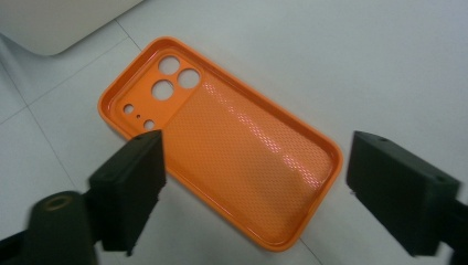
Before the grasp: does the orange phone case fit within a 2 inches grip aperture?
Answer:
no
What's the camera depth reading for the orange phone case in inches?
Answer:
roughly 6.1 inches
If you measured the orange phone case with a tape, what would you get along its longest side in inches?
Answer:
roughly 6.1 inches
